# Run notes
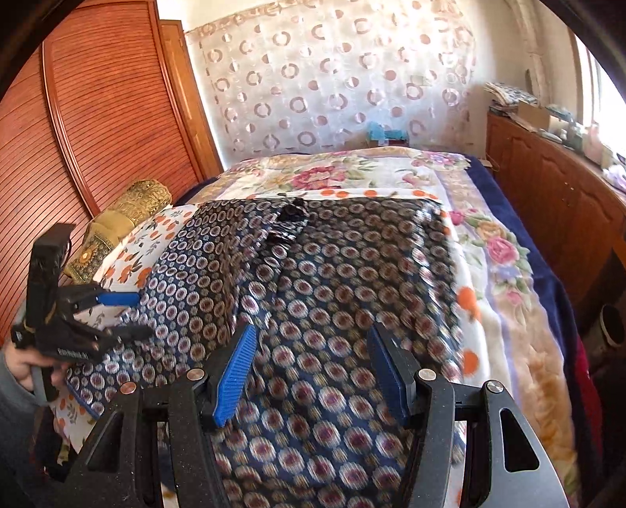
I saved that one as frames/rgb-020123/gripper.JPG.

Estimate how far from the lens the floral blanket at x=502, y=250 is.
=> 54.7 cm
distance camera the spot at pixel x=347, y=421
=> 12.0 cm
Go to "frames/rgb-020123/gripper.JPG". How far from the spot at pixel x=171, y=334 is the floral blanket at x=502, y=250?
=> 76.7 cm
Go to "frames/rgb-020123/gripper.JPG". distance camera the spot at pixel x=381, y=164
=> 107.2 cm
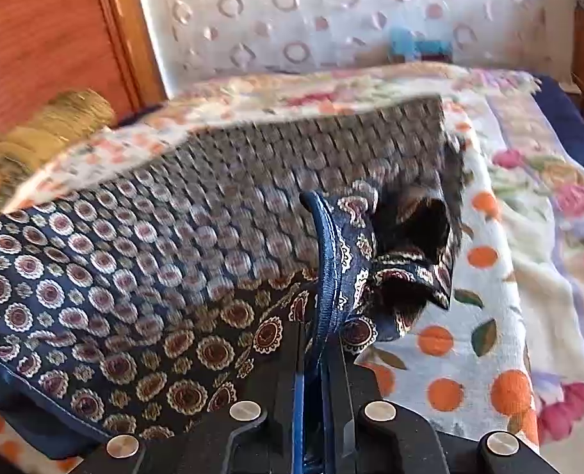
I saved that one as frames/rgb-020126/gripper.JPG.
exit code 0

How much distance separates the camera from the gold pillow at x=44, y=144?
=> 47.5 cm
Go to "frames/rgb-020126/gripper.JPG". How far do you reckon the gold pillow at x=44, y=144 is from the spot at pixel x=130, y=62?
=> 104.2 cm
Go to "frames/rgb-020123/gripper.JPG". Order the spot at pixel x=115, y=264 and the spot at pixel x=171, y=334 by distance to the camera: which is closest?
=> the spot at pixel x=171, y=334
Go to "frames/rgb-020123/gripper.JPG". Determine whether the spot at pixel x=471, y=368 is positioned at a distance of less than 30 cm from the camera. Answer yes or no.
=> yes
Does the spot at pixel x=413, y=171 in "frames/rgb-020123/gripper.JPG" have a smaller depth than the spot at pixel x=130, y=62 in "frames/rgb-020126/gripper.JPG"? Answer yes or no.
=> yes
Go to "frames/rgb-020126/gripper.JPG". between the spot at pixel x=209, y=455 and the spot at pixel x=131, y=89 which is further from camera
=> the spot at pixel x=131, y=89
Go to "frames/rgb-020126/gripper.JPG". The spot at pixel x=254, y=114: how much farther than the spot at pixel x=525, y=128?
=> 32.6 cm
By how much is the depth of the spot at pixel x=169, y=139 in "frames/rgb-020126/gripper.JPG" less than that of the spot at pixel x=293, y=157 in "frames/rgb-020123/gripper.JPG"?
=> 83.1 cm
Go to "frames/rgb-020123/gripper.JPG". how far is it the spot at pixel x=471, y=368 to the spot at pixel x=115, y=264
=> 51.1 cm
